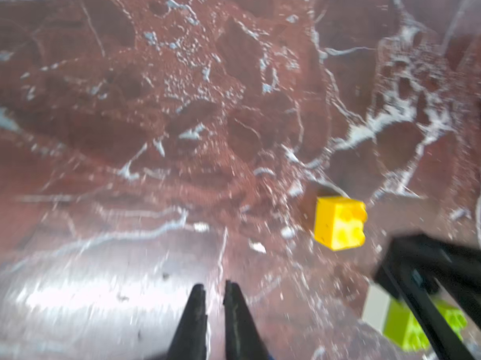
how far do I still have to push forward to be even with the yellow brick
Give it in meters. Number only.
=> 0.094
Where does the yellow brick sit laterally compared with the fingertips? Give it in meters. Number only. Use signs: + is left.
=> -0.095
